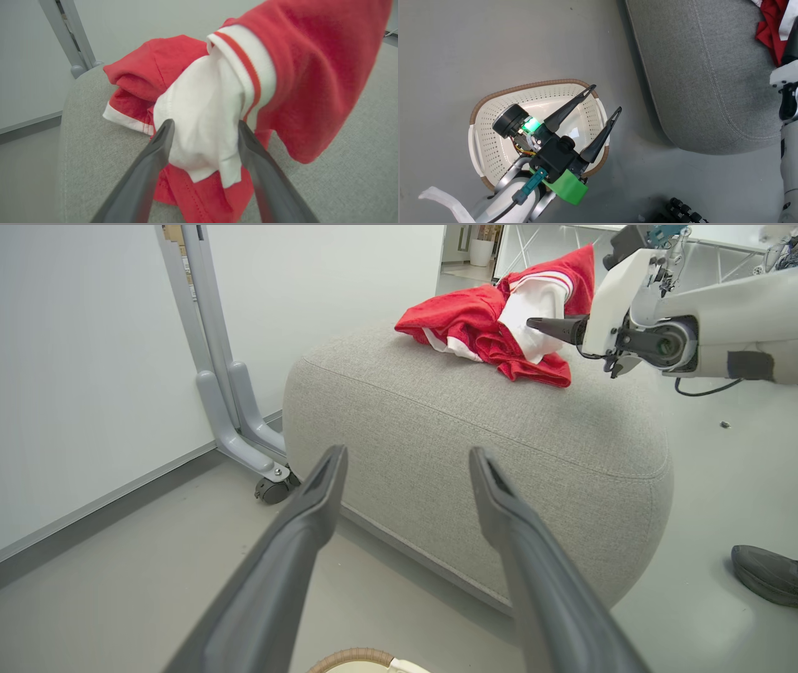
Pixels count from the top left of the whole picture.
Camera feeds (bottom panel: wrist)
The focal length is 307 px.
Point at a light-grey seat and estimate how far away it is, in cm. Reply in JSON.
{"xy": [473, 430], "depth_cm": 34.9}
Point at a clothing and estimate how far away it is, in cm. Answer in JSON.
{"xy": [492, 325], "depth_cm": 39.8}
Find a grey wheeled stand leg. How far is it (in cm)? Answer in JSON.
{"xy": [271, 490], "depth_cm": 62.8}
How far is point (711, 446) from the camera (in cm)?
101.9
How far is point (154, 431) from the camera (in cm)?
56.6
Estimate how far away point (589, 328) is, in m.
0.281
